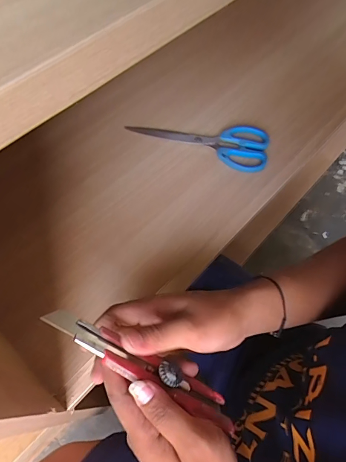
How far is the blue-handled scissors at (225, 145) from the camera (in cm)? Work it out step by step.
Edge pixels: (128, 130), (264, 131)
True size across the line of sight ≈ 19.9 cm
Size in the image = √((264 − 128)² + (131 − 130)²) = 136 px
Focal length ≈ 330 px
Distance from the camera = focal length × true size / size in the image = 330 × 19.9 / 136 = 48.3 cm
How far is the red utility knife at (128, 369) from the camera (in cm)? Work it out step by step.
Edge pixels: (40, 317), (230, 420)
True size across the line of sight ≈ 17.2 cm
Size in the image = √((230 − 40)² + (420 − 317)²) = 216 px
Distance from the camera = focal length × true size / size in the image = 330 × 17.2 / 216 = 26.3 cm
